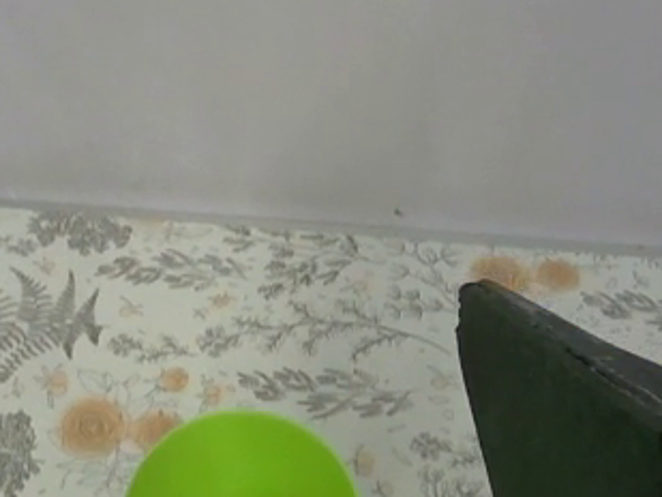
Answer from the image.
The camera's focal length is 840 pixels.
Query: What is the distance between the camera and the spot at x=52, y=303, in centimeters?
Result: Approximately 56.1 centimeters
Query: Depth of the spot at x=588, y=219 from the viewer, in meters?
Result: Approximately 0.632 meters
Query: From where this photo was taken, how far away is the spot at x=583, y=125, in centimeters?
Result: Approximately 57.2 centimeters
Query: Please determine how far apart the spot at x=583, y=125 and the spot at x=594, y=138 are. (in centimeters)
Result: Approximately 1.4 centimeters
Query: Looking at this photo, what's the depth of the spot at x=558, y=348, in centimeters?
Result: Approximately 11.4 centimeters
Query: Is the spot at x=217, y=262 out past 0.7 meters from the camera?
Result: No
